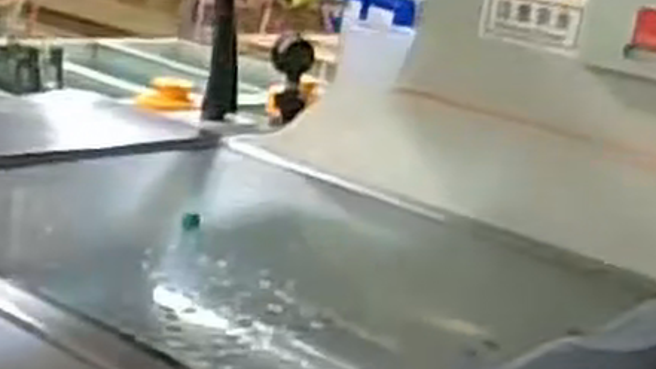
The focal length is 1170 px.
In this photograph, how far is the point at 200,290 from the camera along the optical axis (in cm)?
116.4

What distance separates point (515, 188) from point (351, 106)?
0.35m

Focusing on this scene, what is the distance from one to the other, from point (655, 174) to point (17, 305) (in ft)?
2.65

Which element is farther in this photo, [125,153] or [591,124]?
[125,153]

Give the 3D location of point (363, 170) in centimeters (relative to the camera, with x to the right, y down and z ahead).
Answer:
(5.4, -2.1, 177.9)

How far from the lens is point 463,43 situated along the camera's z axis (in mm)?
1632

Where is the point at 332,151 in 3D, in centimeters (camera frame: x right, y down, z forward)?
(0.7, -5.3, 185.8)

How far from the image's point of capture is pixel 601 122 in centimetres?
149.7

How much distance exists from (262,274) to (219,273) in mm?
48

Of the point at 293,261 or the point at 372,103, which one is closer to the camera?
the point at 293,261

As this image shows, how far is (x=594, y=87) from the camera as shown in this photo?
4.905ft

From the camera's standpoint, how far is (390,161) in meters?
1.74

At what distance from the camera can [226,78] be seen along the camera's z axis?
6.536 feet

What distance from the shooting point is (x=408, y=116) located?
1.71 m

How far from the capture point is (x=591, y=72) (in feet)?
4.90

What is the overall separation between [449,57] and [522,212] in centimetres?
23.9

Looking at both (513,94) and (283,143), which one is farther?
(283,143)

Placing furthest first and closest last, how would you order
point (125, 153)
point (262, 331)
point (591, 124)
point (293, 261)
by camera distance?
1. point (125, 153)
2. point (591, 124)
3. point (293, 261)
4. point (262, 331)

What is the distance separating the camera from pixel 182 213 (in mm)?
1383

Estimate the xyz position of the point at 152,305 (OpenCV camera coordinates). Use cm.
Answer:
(-16.7, 11.5, 110.2)

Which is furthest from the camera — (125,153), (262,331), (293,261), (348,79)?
(348,79)

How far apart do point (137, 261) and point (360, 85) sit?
744 millimetres

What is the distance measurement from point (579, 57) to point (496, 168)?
203 mm
